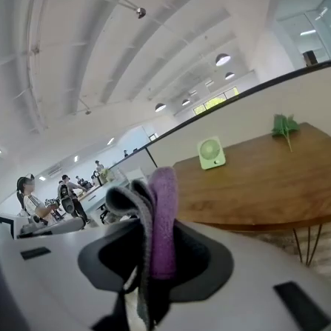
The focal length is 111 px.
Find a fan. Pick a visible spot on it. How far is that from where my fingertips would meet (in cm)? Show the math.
Where the fingertips would meet: at (151, 215), depth ≈ 10.7 cm
Fan: at (210, 152), depth ≈ 55.9 cm
Ahead = object depth - fingertip depth = 55.9 - 10.7 = 45.2 cm
Right of the fingertips ≈ 28.1 cm
Down from the fingertips ≈ -10.8 cm
Straight-line distance = √(ahead² + right² + down²) = √(45.2² + 28.1² + (-10.8)²) = 54.3 cm
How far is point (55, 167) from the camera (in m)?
3.923
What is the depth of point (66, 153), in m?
3.378
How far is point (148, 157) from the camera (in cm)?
123.1
